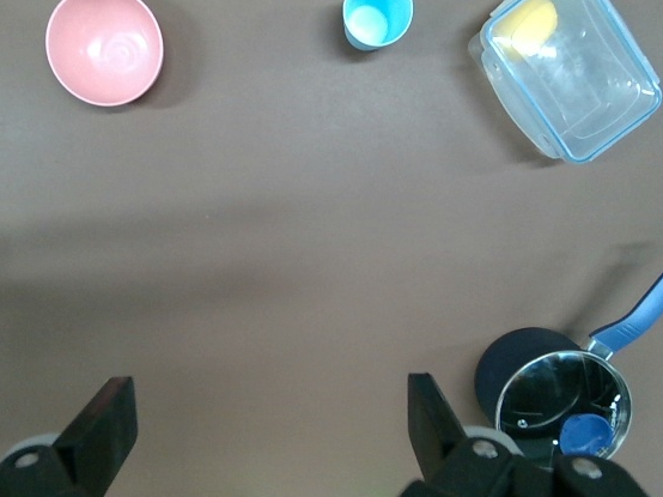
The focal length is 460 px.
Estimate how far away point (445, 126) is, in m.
0.599
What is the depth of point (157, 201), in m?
0.610
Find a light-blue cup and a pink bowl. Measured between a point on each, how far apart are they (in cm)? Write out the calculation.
Light-blue cup: at (377, 8), depth ≈ 57.0 cm
Pink bowl: at (103, 32), depth ≈ 56.4 cm
Difference across the image ≈ 33.8 cm
Depth difference = 57.0 - 56.4 = 0.6 cm
Distance = √(difference across the image² + depth difference²) = √(33.8² + 0.6²) = 33.8 cm
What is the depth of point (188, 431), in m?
0.662
